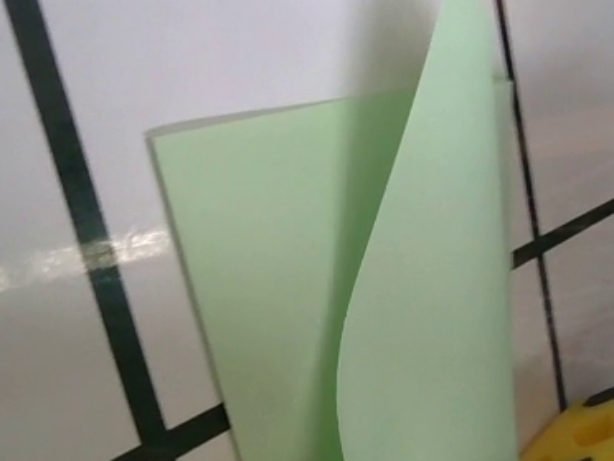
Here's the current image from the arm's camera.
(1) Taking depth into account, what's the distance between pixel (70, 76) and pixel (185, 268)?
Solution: 0.026 meters
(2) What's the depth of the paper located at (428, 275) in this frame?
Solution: 0.106 meters
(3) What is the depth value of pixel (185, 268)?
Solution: 0.085 meters
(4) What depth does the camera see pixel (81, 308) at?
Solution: 0.076 meters
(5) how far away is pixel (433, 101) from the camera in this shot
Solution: 0.112 meters
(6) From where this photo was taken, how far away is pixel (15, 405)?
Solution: 0.070 meters
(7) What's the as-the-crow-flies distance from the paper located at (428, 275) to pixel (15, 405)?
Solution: 0.064 meters
